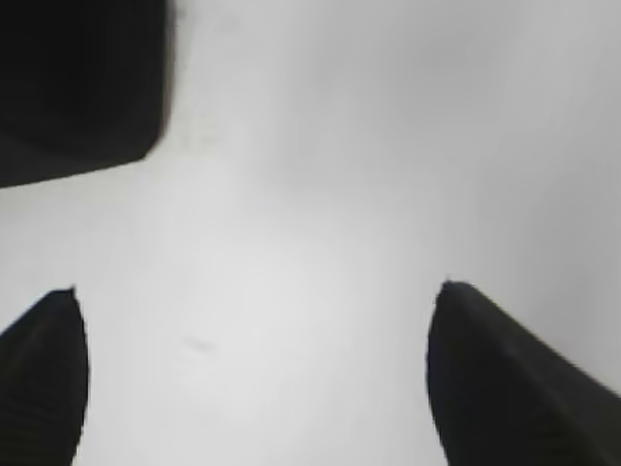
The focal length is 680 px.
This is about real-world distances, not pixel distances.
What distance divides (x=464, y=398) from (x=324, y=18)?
0.702ft

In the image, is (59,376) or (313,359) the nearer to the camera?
(59,376)

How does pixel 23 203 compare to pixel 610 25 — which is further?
pixel 23 203

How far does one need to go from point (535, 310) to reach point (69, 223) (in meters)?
0.21

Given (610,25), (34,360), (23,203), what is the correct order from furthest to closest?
(23,203) > (610,25) > (34,360)

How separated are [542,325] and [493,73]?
0.361ft

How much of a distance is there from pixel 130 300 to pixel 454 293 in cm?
23.3

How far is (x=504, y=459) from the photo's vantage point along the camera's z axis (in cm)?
9.5

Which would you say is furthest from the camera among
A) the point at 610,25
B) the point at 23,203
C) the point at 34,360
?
the point at 23,203

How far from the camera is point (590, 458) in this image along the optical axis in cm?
7.4

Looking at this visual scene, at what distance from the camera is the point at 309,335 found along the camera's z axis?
1.039ft

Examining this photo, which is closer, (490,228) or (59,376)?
(59,376)

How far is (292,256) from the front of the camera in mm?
309

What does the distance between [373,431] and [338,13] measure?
0.618 feet

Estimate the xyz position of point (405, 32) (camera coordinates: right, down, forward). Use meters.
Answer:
(0.039, -0.083, 0.285)

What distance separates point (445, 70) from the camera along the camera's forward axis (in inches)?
11.28

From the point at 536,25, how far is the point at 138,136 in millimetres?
168

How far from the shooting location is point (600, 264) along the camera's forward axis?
11.71 inches

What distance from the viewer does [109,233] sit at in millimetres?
316

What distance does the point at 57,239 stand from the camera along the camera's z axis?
0.32 m

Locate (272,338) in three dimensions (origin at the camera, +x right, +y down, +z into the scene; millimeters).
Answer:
(-18, 49, 319)

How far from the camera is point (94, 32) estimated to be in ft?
0.76

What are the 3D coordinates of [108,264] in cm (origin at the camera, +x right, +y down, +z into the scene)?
(-9.5, 1.5, 31.9)
